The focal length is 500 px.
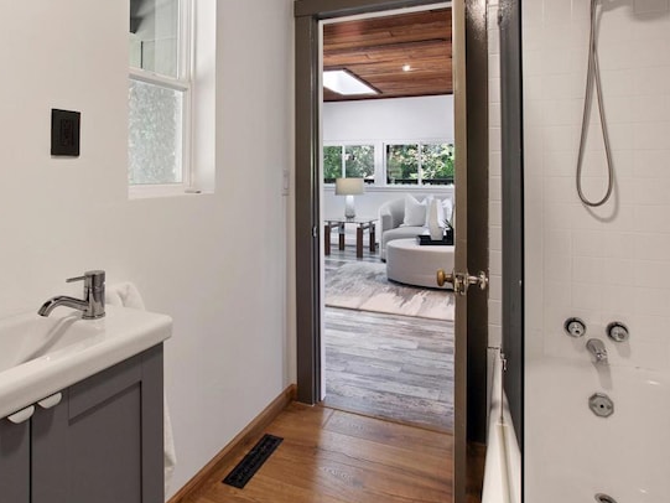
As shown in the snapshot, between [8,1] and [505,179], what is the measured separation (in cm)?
152

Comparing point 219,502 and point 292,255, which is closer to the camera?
point 219,502

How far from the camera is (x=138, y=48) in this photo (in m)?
1.77

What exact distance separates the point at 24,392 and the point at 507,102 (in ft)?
5.36

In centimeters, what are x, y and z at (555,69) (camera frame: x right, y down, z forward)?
(93, -77, 216)

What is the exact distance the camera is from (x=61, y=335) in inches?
46.5

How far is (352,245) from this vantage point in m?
8.93

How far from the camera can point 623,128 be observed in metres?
2.07

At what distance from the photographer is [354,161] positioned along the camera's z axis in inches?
359

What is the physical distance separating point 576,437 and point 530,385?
9.5 inches

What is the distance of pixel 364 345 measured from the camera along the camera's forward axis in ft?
12.3

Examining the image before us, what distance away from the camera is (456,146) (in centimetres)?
150

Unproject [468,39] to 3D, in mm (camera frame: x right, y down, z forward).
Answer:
(541, -860, 2062)

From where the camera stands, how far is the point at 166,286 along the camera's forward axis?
5.80ft

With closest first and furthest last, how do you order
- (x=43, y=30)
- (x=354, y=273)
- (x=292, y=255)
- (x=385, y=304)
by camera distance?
1. (x=43, y=30)
2. (x=292, y=255)
3. (x=385, y=304)
4. (x=354, y=273)

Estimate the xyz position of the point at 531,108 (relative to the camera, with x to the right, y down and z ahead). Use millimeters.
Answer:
(849, -617, 2202)

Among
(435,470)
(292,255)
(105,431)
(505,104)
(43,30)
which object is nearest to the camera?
(105,431)

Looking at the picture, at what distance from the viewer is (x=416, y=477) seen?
2.10 m

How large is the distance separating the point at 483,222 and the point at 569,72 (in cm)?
71

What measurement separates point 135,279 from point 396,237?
5710mm

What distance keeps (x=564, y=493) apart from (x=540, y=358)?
0.57m

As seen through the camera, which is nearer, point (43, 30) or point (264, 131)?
point (43, 30)

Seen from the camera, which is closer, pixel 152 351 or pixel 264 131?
pixel 152 351
